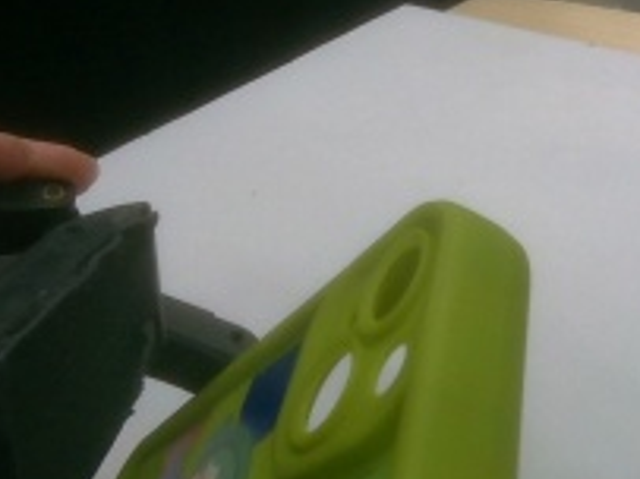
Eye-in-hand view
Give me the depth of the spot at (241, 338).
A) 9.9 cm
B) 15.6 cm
B) 15.6 cm
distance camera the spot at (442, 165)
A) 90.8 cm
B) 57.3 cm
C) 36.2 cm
C) 36.2 cm
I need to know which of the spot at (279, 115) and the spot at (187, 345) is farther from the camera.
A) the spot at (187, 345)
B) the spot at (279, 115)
B) the spot at (279, 115)
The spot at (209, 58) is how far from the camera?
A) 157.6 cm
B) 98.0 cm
B) 98.0 cm
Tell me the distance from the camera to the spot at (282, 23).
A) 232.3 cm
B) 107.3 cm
B) 107.3 cm
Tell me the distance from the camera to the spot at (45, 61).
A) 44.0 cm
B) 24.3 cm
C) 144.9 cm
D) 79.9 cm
D) 79.9 cm
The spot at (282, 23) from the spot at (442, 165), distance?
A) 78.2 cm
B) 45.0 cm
A) 78.2 cm
